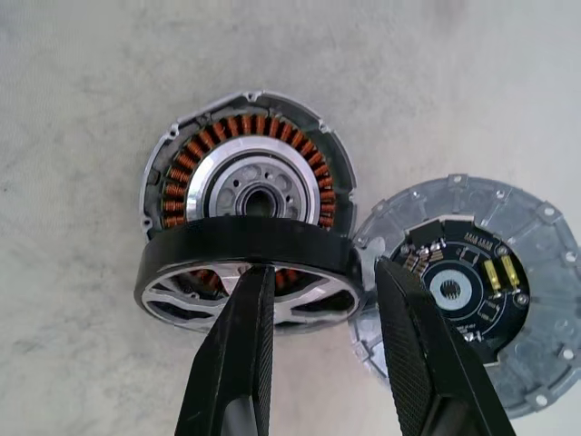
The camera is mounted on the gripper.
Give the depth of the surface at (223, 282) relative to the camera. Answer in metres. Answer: approximately 0.106 metres
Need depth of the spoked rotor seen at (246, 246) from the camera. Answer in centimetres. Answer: approximately 9.2 centimetres
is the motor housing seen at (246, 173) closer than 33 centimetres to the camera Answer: yes
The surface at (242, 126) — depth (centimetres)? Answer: approximately 13.4 centimetres
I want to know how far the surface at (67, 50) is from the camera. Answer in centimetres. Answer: approximately 14.3 centimetres
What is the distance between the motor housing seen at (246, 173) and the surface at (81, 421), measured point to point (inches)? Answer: approximately 4.7 inches
